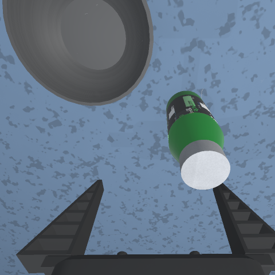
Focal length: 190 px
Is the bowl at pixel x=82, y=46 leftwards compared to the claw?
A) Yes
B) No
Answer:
A
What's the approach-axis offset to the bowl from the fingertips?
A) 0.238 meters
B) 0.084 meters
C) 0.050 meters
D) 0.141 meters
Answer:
B
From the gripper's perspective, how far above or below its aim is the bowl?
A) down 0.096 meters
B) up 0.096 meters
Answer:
B
